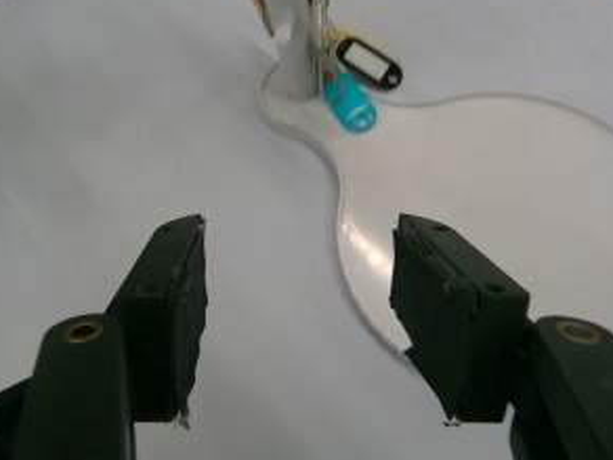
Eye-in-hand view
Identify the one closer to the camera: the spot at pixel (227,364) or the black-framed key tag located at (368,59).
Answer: the spot at pixel (227,364)
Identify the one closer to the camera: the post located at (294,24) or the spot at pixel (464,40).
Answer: the post located at (294,24)
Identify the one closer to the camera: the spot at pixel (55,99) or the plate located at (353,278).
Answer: the plate located at (353,278)
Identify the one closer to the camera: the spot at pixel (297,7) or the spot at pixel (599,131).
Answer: the spot at pixel (297,7)
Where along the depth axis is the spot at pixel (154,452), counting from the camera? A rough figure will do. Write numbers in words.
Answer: twenty-four centimetres
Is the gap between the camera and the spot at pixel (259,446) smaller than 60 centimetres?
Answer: yes
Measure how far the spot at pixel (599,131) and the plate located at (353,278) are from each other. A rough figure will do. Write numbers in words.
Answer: sixteen centimetres
